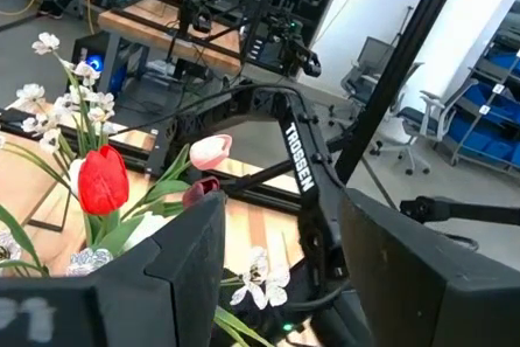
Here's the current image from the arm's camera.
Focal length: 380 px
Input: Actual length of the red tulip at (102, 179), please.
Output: 4.8cm
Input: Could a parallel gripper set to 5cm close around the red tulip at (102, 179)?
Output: Yes
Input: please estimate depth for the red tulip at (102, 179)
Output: 25.3cm
